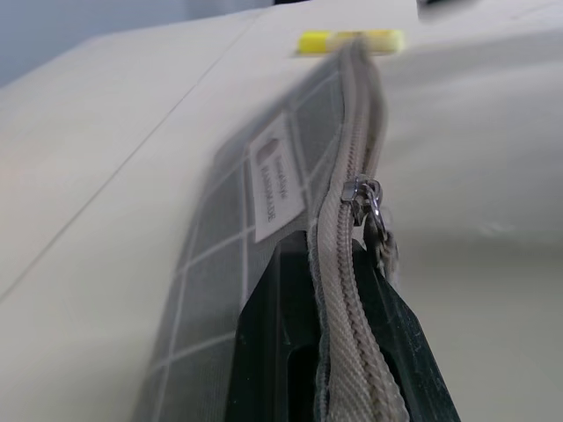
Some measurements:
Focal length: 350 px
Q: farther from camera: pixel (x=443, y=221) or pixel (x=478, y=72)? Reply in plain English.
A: From the camera's viewpoint, the farther of pixel (x=443, y=221) and pixel (x=478, y=72) is pixel (x=478, y=72).
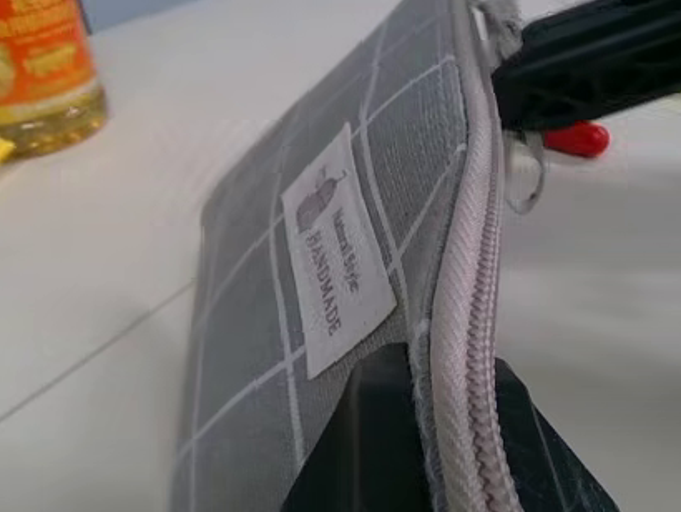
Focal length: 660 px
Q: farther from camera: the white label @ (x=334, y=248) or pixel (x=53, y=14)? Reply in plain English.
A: From the camera's viewpoint, the farther of the white label @ (x=334, y=248) and pixel (x=53, y=14) is pixel (x=53, y=14).
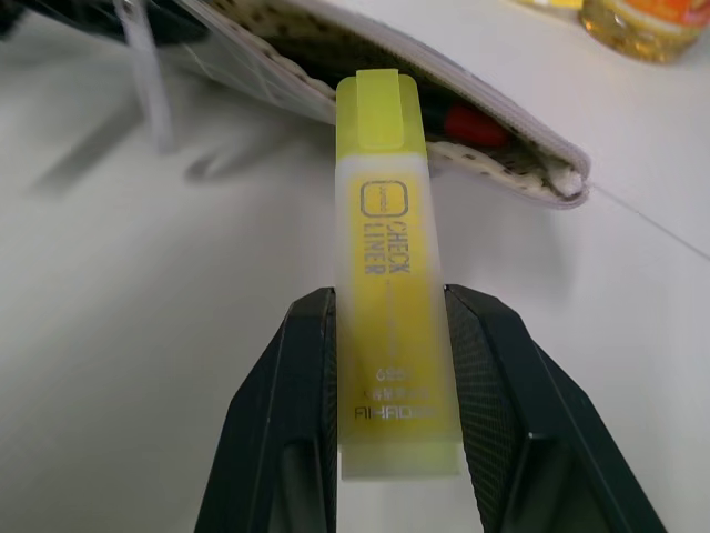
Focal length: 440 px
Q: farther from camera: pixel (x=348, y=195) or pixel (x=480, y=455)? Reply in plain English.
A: From the camera's viewpoint, the farther of pixel (x=348, y=195) and pixel (x=480, y=455) is pixel (x=348, y=195).
